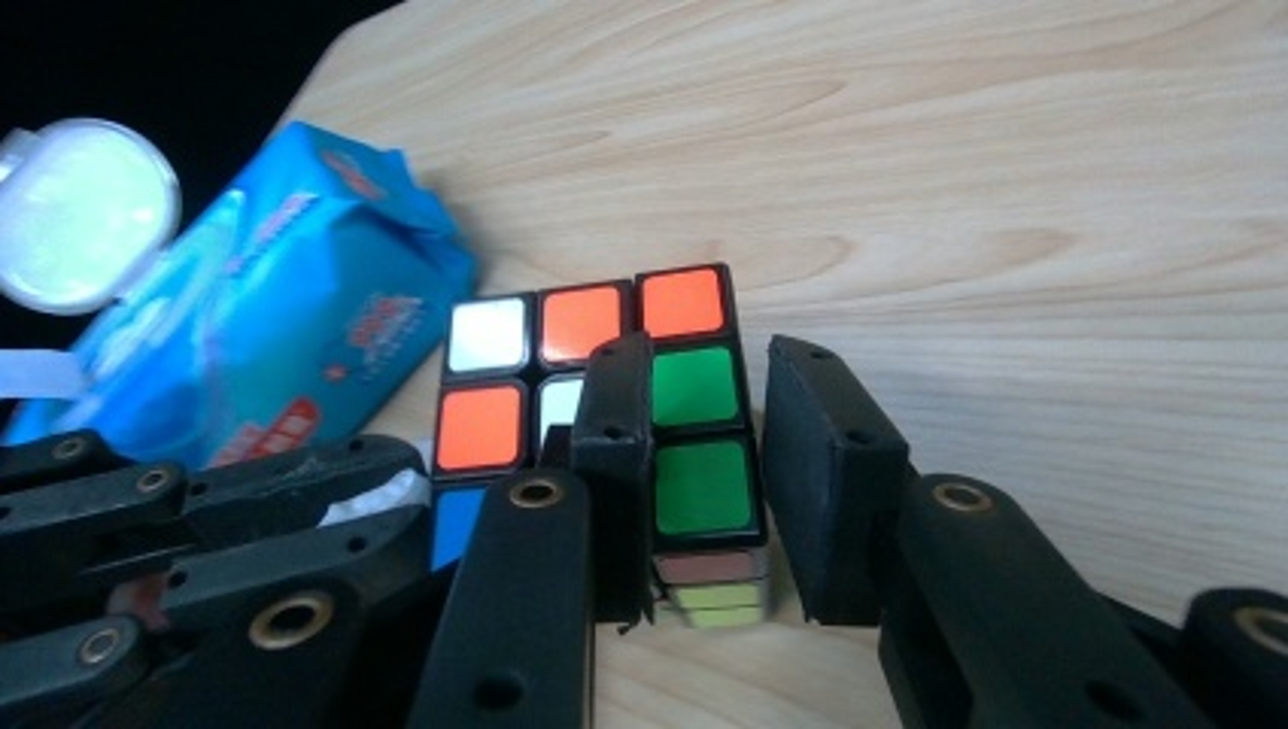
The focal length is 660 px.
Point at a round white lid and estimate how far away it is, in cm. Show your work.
Pixel: (83, 195)
Opposite edges: (91, 119), (91, 311)
Span in pixels = 311 - 119 = 192 px
True span: about 8.1 cm
Distance from the camera = focal length * true span / span in pixels = 660 * 8.1 / 192 = 27.8 cm
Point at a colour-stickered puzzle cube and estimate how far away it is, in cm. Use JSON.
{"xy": [572, 323], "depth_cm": 11.7}
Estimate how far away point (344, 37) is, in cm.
58.1
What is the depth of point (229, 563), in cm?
8.5
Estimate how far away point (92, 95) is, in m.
0.49
